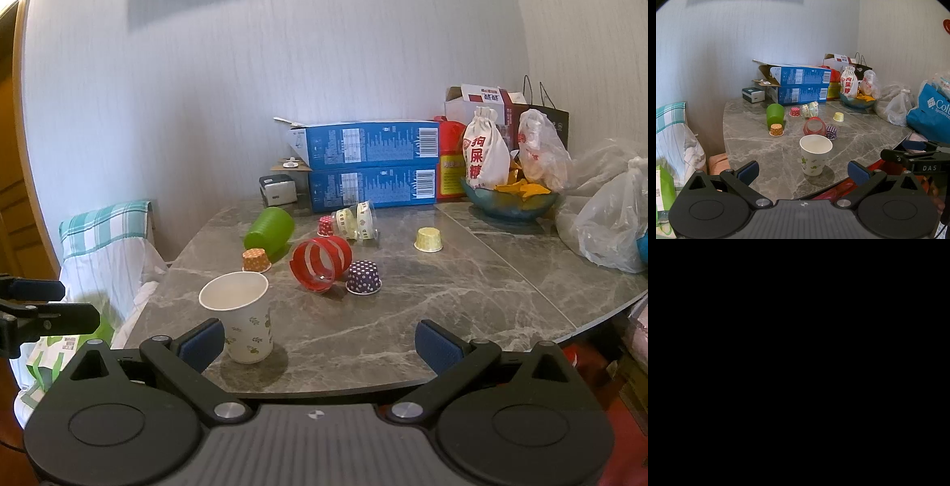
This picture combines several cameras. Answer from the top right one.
Judge whether the paper cup at pixel [815, 155] lies more than 400 mm away from the camera.

no

Judge whether the surface at [803, 141] lies more than 500 mm away from the camera.

no

Judge whether the surface at [865, 125] lies more than 1000 mm away from the camera.

no

Judge whether the surface at [841, 149] lies more than 800 mm away from the camera.

no

Judge whether the surface at [806, 68] lies more than 1000 mm away from the camera.

no

Judge whether the surface at [861, 44] lies more than 500 mm away from the camera.

yes

Is the surface at [794, 54] nearer than 370 mm to the camera or not?

no

How far away from the viewer does the surface at [894, 193] sit?

around 56 mm

